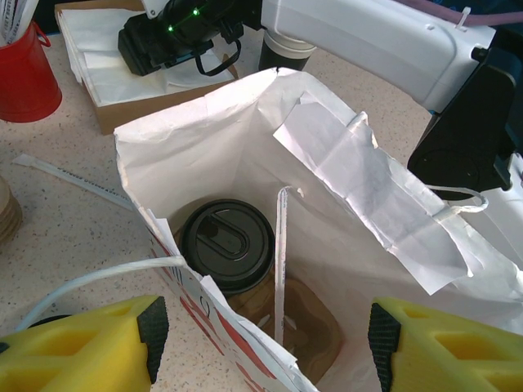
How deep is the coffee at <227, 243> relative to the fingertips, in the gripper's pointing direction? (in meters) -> 0.167 m
